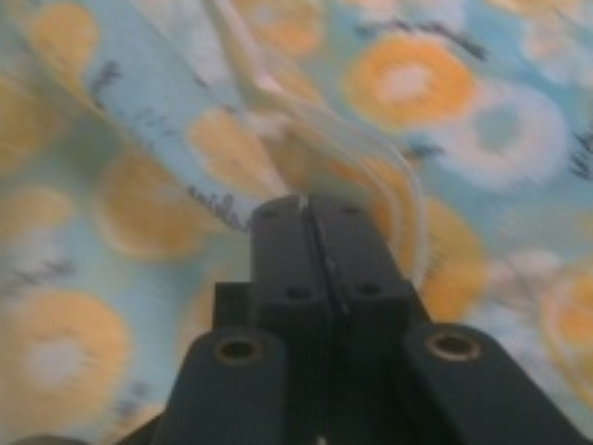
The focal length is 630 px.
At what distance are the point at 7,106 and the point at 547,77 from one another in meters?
0.182

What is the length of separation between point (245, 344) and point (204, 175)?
0.282 ft

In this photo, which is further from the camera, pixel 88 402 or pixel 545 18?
pixel 545 18

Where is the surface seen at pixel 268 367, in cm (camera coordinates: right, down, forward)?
(-0.3, 1.6, 6.8)

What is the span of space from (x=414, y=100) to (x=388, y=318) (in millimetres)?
161

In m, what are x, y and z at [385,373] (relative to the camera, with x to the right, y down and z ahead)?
(0.011, 0.019, 0.079)

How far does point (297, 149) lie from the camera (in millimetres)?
166

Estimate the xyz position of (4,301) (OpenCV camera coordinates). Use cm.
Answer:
(-7.9, 2.1, 16.5)

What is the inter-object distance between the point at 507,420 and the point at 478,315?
13.1 cm

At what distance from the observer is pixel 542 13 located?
0.242 meters

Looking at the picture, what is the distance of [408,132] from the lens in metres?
0.221

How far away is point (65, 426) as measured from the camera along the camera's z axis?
0.142 meters

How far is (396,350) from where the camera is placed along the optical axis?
7.5 centimetres

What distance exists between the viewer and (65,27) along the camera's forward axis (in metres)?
0.178

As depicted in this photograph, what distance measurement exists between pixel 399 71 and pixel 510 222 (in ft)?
0.231

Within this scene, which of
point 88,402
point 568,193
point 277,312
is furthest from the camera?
point 568,193

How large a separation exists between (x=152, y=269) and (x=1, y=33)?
0.086 meters

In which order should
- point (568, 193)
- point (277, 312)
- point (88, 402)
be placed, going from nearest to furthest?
point (277, 312)
point (88, 402)
point (568, 193)

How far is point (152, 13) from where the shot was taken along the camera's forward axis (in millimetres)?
178

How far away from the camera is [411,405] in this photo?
0.069m

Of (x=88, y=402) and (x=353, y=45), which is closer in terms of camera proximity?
(x=88, y=402)

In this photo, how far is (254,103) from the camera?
0.167m

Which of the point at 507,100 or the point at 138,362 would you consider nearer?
the point at 138,362
